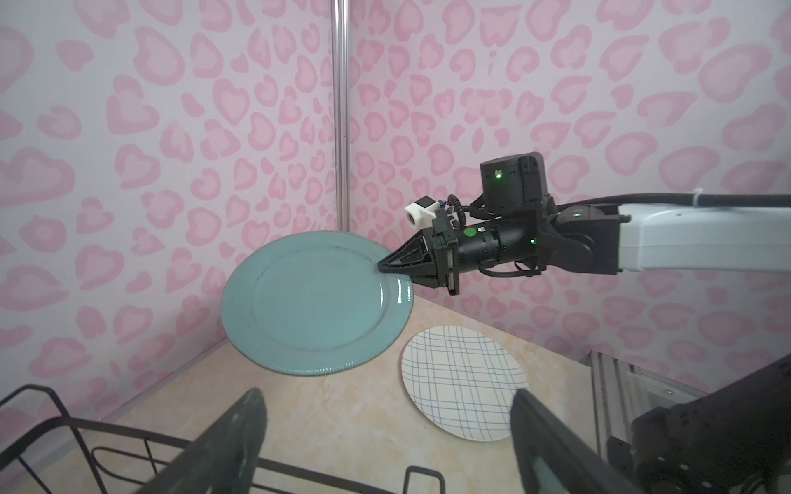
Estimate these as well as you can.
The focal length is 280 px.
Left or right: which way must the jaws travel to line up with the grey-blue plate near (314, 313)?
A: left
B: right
A
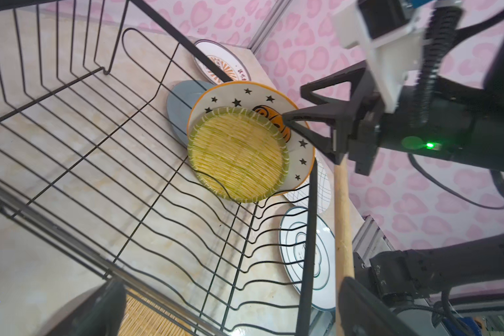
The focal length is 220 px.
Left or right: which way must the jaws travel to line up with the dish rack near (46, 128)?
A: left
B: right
A
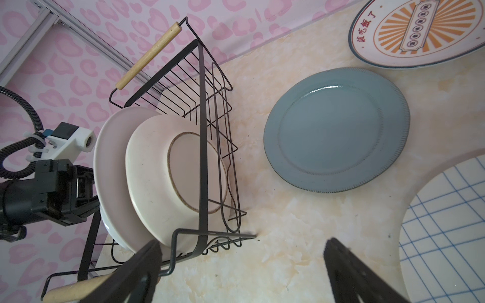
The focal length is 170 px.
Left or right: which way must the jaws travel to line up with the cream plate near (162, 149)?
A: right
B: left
B
